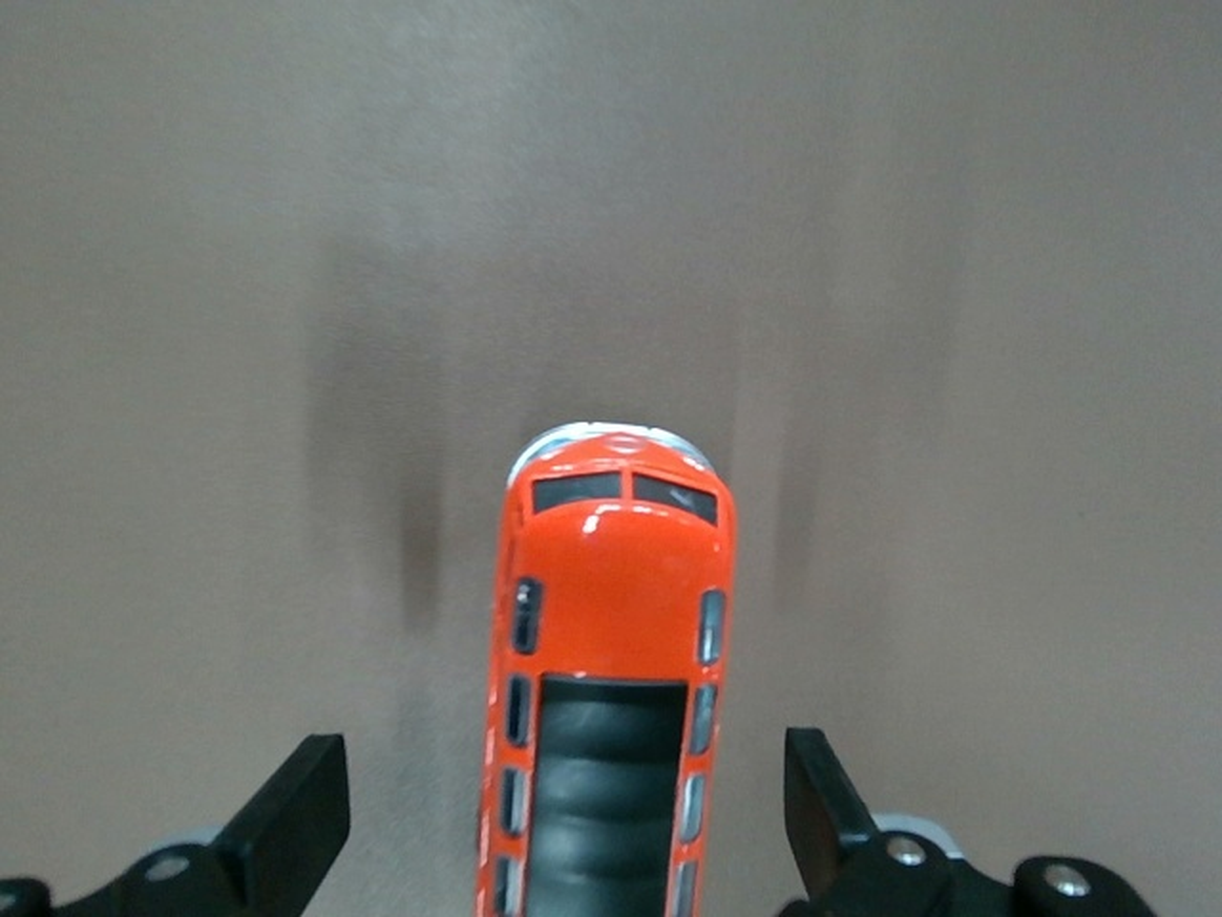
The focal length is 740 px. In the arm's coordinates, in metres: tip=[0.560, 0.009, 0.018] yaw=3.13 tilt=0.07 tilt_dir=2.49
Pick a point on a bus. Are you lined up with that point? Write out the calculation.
Bus: pixel (608, 673)
Spot straight below the gripper: (570, 746)
Offset right in the picture ≈ 0.008 m
Offset up in the picture ≈ 0.027 m
Picture right, in the arm's axes = (cos(yaw), sin(yaw)) = (cos(3.13), sin(3.13)) = (-1.000, 0.012)
Picture up, in the arm's axes = (-sin(yaw), cos(yaw)) = (-0.012, -1.000)
Move = offset right × picture right + offset up × picture up = 0.008 × (-1.000, 0.012) + 0.027 × (-0.012, -1.000) = (-0.008, -0.027) m
New position = tip + move = (0.560, 0.009) + (-0.008, -0.027) = (0.552, -0.018) m
Distance to move = √((-0.008)² + (-0.027)²) = 0.028 m
Lined up (within 0.02 m)? 0.028 ≥ 0.02, so no
